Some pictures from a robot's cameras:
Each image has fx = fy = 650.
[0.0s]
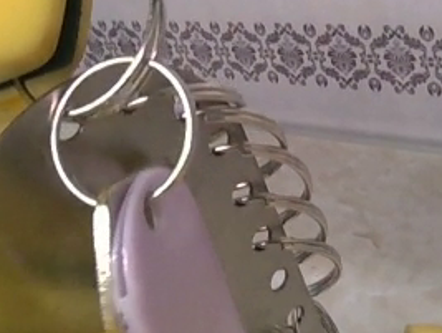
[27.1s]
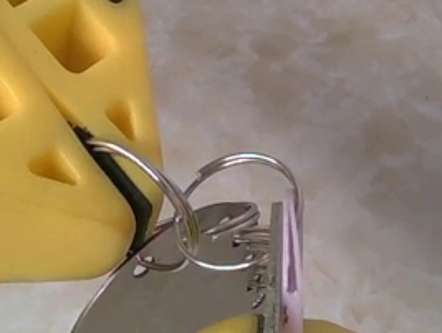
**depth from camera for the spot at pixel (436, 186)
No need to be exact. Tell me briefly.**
Maybe 0.44 meters.

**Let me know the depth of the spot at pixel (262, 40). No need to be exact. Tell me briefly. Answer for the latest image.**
Approximately 0.55 meters.

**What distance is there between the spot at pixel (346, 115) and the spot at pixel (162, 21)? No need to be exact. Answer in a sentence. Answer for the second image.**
It comes to 0.20 meters.

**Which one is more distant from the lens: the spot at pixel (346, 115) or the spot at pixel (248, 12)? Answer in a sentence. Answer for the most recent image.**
I'd go with the spot at pixel (248, 12).

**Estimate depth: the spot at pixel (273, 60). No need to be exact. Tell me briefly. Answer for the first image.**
Looks like 0.67 meters.

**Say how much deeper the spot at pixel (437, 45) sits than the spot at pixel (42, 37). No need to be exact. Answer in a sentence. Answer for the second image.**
It's 0.43 meters farther away.

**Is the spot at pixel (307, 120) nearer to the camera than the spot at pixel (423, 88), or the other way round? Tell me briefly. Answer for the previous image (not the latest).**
The spot at pixel (423, 88), it seems.

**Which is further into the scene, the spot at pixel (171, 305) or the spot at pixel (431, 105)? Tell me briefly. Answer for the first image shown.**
Looks like the spot at pixel (431, 105).

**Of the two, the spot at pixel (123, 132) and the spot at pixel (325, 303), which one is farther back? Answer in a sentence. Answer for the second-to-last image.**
That would be the spot at pixel (325, 303).

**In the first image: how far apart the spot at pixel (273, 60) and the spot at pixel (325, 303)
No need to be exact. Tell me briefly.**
Estimated: 0.29 meters.

